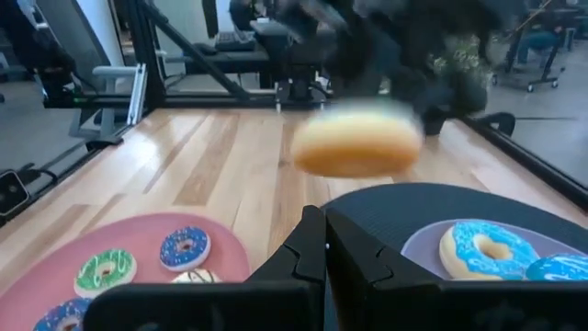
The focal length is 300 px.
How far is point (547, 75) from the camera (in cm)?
398.5
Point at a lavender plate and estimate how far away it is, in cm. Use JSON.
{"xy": [419, 251], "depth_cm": 29.1}
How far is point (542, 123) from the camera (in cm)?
308.8
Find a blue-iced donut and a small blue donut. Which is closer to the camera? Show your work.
Blue-iced donut: pixel (185, 251), depth ≈ 28.6 cm
Small blue donut: pixel (64, 316), depth ≈ 23.2 cm
Depths: 23.2 < 28.6
Answer: small blue donut
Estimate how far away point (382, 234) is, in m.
0.34
